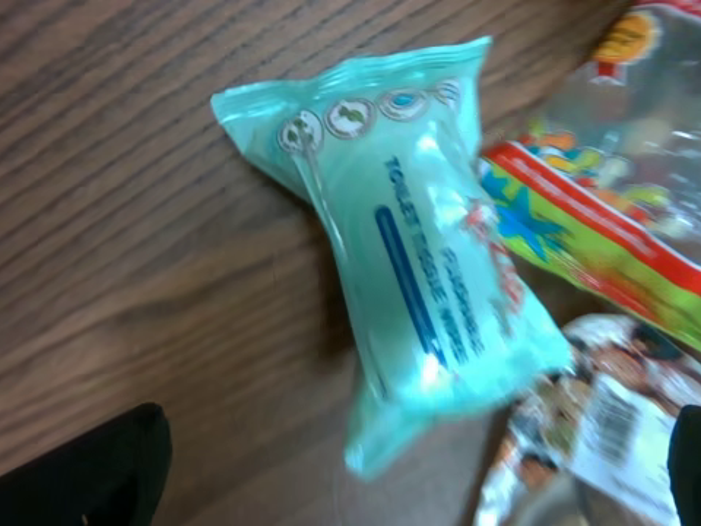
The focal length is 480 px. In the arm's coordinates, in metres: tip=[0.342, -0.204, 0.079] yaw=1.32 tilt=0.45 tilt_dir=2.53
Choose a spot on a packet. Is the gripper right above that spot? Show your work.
Packet: pixel (361, 133)
Spot straight below the gripper: (387, 381)
Error right in the picture ~ -0.007 m
Error up in the picture ~ 0.068 m
Picture right, in the arm's axes = (cos(yaw), sin(yaw)) = (cos(1.32), sin(1.32)) = (0.248, 0.969)
Picture up, in the arm's axes = (-sin(yaw), cos(yaw)) = (-0.969, 0.248)
Move = error right * picture right + error up * picture up = -0.007 * (0.248, 0.969) + 0.068 * (-0.969, 0.248) = (-0.068, 0.010) m
New position = tip + move = (0.342, -0.204) + (-0.068, 0.010) = (0.274, -0.194) m
Distance to move = sqrt((-0.068)**2 + 0.010**2) = 0.069 m
Lined up (within 0.02 m)? 0.069 >= 0.02, so no
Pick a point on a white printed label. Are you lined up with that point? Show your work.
White printed label: pixel (621, 447)
Spot straight below the gripper: (387, 381)
Error right in the picture ~ 0.085 m
Error up in the picture ~ -0.033 m
Picture right, in the arm's axes = (cos(yaw), sin(yaw)) = (cos(1.32), sin(1.32)) = (0.248, 0.969)
Picture up, in the arm's axes = (-sin(yaw), cos(yaw)) = (-0.969, 0.248)
Move = error right * picture right + error up * picture up = 0.085 * (0.248, 0.969) + (-0.033) * (-0.969, 0.248) = (0.053, 0.074) m
New position = tip + move = (0.342, -0.204) + (0.053, 0.074) = (0.395, -0.130) m
Distance to move = sqrt(0.053**2 + 0.074**2) = 0.091 m
Lined up (within 0.02 m)? 0.091 >= 0.02, so no
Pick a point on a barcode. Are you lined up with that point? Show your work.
Barcode: pixel (614, 411)
Spot straight below the gripper: (387, 381)
Error right in the picture ~ 0.085 m
Error up in the picture ~ -0.022 m
Picture right, in the arm's axes = (cos(yaw), sin(yaw)) = (cos(1.32), sin(1.32)) = (0.248, 0.969)
Picture up, in the arm's axes = (-sin(yaw), cos(yaw)) = (-0.969, 0.248)
Move = error right * picture right + error up * picture up = 0.085 * (0.248, 0.969) + (-0.022) * (-0.969, 0.248) = (0.042, 0.077) m
New position = tip + move = (0.342, -0.204) + (0.042, 0.077) = (0.384, -0.127) m
Distance to move = sqrt(0.042**2 + 0.077**2) = 0.088 m
Lined up (within 0.02 m)? 0.088 >= 0.02, so no
